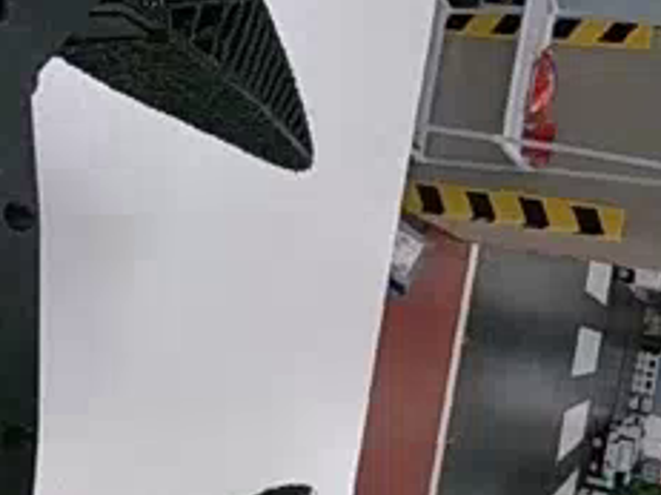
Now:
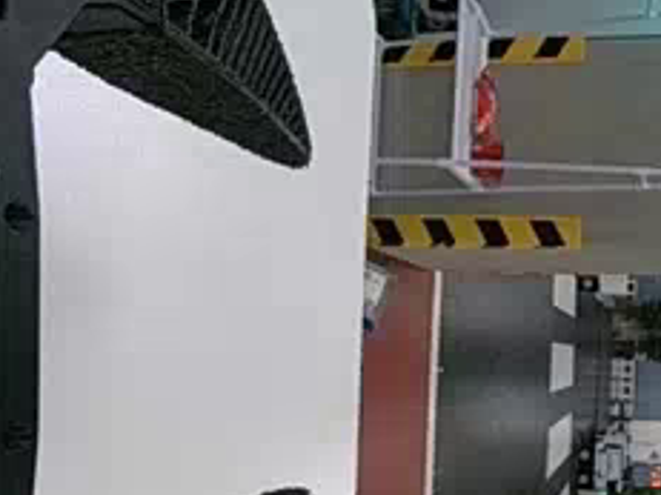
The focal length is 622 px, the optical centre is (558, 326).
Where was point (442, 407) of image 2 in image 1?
[461, 378]
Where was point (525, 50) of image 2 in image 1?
[591, 32]
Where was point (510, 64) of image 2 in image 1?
[574, 45]
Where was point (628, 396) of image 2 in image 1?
[648, 390]
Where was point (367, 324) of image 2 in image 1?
[397, 288]
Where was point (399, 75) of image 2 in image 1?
[459, 43]
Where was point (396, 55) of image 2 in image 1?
[459, 23]
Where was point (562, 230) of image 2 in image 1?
[604, 219]
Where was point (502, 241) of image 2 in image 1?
[542, 223]
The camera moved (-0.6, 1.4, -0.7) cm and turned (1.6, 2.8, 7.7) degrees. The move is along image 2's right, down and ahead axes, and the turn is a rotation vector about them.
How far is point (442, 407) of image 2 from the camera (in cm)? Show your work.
Match in image 1: (461, 378)
Lens distortion: small
With the camera's turn undone = (461, 378) rotated by (-1.6, -2.8, -7.7) degrees = (438, 411)
Shift in x = 438 - 442 = -4 px, too small to triangulate
Estimated depth ≈ 320.7 cm
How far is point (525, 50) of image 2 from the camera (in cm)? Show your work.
Match in image 1: (591, 32)
Lens distortion: small
With the camera's turn undone = (591, 32) rotated by (-1.6, -2.8, -7.7) degrees = (522, 53)
Shift in x = 522 - 525 = -3 px, too small to triangulate
Estimated depth ≈ 209.6 cm
